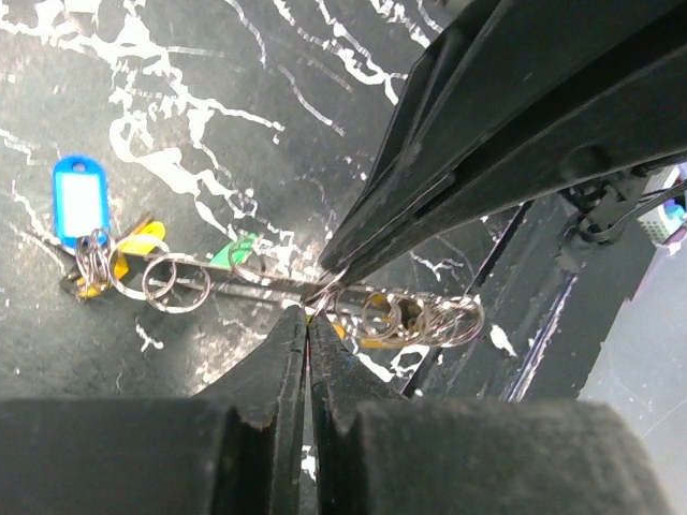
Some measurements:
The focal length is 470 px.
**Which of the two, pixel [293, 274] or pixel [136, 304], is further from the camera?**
pixel [293, 274]

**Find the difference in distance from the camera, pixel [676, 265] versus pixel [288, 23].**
16.0cm

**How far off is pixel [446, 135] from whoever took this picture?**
10.9cm

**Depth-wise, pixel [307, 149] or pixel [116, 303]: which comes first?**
pixel [116, 303]

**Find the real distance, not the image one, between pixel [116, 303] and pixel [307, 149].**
13.3cm

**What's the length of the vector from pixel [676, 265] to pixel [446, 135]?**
42.7cm

